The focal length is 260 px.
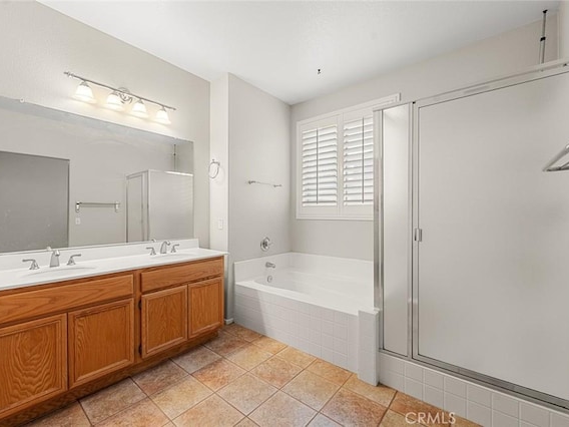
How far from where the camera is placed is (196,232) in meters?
2.93

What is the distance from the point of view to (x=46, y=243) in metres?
1.90

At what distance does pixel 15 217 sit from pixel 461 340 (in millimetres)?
3083

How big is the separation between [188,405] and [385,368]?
1378 mm

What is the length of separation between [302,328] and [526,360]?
58.9 inches

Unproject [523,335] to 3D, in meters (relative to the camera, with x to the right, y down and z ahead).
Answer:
(1.32, 0.68, 1.49)

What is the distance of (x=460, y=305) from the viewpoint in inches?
66.4

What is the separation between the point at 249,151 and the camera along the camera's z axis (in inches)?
123

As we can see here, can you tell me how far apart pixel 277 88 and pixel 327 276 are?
2.43 metres

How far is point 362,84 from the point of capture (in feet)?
10.3

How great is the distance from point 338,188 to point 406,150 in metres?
1.44

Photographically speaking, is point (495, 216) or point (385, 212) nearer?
point (495, 216)

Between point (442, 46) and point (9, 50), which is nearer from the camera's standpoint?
point (9, 50)

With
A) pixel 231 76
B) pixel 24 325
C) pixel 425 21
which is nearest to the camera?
pixel 24 325

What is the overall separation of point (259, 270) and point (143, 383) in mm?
1627

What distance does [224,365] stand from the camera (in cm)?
213

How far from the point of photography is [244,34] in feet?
7.41

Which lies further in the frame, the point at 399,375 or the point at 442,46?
the point at 442,46

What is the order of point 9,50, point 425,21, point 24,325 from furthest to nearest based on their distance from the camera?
point 425,21
point 9,50
point 24,325

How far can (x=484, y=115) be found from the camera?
5.29 ft

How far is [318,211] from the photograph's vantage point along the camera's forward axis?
3.49 m

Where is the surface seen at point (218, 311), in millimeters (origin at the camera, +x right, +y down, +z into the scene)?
(-641, 948, 2515)

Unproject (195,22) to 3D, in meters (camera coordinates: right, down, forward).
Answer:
(-0.73, -1.55, 2.10)
